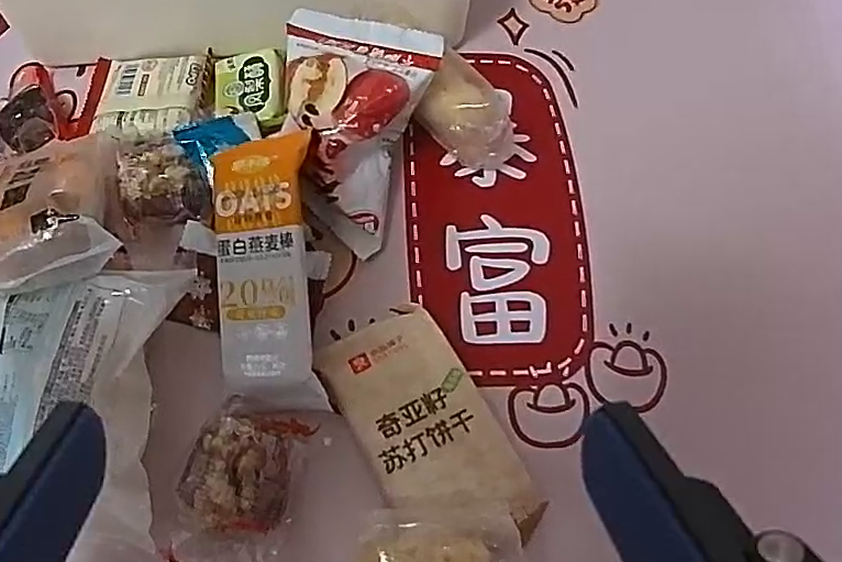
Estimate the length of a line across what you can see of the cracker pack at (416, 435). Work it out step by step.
Physical size ≈ 5.9 cm
Endpoints: (368, 461), (485, 399)
Size in pixels = √((485 - 368)² + (461 - 399)²) = 132 px
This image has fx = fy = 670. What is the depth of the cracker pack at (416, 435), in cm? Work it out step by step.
Distance = focal length × physical size / size in pixels = 670 × 5.9 / 132 = 29.9 cm
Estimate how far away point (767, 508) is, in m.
0.261
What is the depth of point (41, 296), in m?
0.319
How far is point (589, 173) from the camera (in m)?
0.362
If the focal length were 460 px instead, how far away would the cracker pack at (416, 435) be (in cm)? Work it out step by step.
Distance = focal length × physical size / size in pixels = 460 × 5.9 / 132 = 20.6 cm
